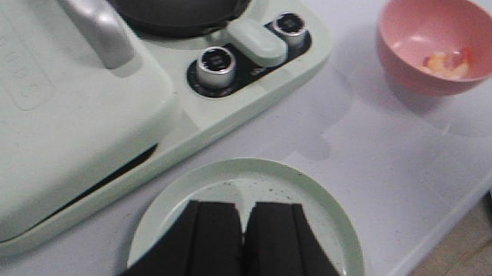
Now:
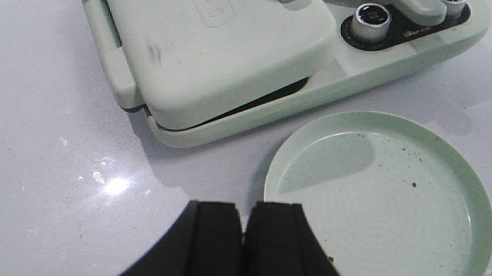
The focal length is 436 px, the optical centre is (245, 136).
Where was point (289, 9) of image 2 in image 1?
[118, 75]
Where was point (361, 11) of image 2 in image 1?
[204, 58]
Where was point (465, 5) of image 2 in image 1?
[306, 32]
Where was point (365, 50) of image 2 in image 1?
[215, 97]
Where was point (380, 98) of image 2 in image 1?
[241, 136]
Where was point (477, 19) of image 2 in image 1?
[319, 46]
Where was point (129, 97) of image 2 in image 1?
out of view
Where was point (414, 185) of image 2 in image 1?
hidden
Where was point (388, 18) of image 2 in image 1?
[232, 61]
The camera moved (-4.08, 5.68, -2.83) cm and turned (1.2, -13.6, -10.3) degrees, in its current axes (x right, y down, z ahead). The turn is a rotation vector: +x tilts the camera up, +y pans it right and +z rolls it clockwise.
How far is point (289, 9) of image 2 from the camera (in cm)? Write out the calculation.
Match in image 1: (118, 75)
Lens distortion: small
Without the rotation = (118, 75) rotated by (-1.2, 13.6, 10.3) degrees = (236, 75)
Disparity in y = 75 − 9 = 66 px
Pixels from centre = 75 − 136 = -61 px
Depth = (focal length × move down − pixels from centre × move ahead) / disparity = (436 × 5.68 − (-61) × (-2.83)) / 66 = (2476.48 − 172.63) / 66 = 2303.85 / 66 = 34.9 cm
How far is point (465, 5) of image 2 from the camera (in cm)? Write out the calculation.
Match in image 1: (306, 32)
Lens distortion: small
Without the rotation = (306, 32) rotated by (-1.2, 13.6, 10.3) degrees = (435, 58)
Disparity in y = 58 − 5 = 53 px
Pixels from centre = 58 − 136 = -78 px
Depth = (focal length × move down − pixels from centre × move ahead) / disparity = (436 × 5.68 − (-78) × (-2.83)) / 53 = (2476.48 − 220.74) / 53 = 2255.74 / 53 = 42.6 cm
